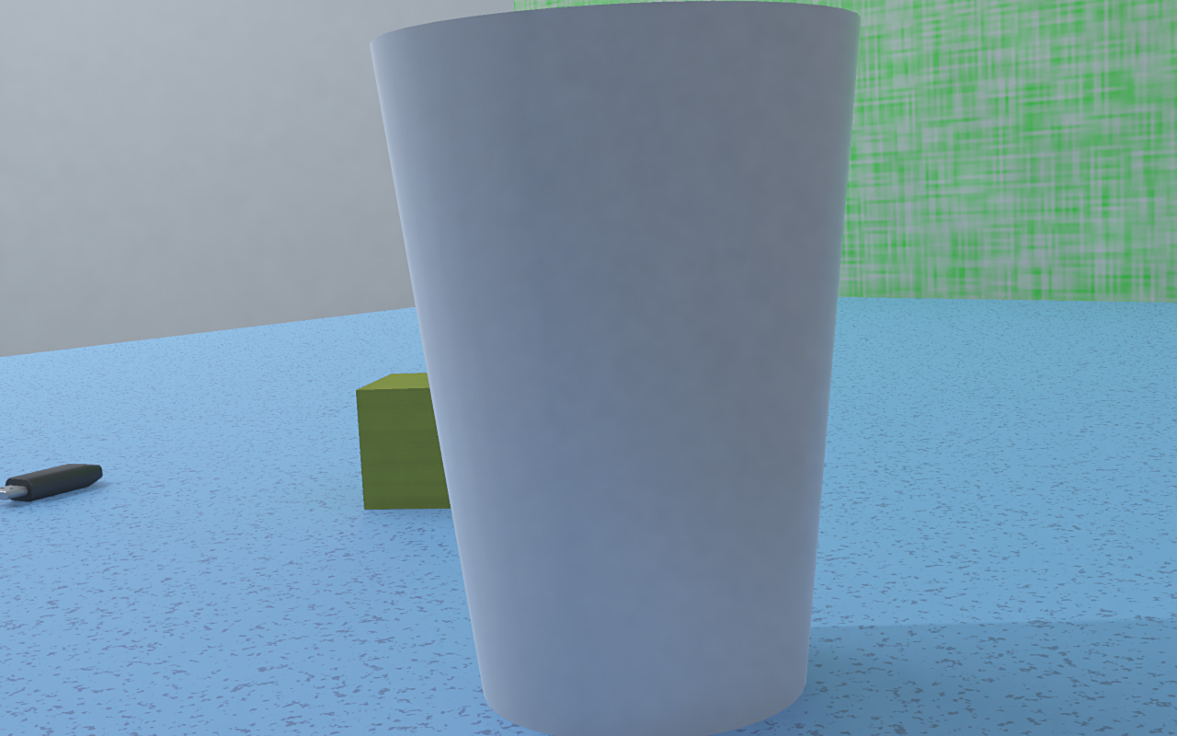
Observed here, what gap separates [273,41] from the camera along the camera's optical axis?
9.278 feet

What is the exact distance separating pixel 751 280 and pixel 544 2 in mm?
966

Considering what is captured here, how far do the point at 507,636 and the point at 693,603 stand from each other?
1.16 inches

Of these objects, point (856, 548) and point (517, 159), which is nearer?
point (517, 159)

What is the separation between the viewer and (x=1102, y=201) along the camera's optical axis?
2.732 feet

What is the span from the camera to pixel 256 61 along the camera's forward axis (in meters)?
2.831

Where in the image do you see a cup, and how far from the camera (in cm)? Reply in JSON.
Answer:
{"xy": [629, 341], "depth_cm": 19.2}

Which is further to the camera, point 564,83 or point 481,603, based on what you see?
point 481,603

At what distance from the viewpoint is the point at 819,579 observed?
0.285 metres

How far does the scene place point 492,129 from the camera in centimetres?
19.0

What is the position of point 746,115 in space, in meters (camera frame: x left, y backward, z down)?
(-0.021, -0.189, -0.034)

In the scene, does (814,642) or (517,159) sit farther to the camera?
(814,642)

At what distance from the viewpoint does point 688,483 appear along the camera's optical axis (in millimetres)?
197

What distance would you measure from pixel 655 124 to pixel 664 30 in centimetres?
1.2

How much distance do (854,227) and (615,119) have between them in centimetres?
78.8

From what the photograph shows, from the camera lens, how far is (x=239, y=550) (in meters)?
0.333

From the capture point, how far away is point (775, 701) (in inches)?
8.38

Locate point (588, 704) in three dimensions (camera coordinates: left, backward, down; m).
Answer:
(0.000, -0.206, 0.049)
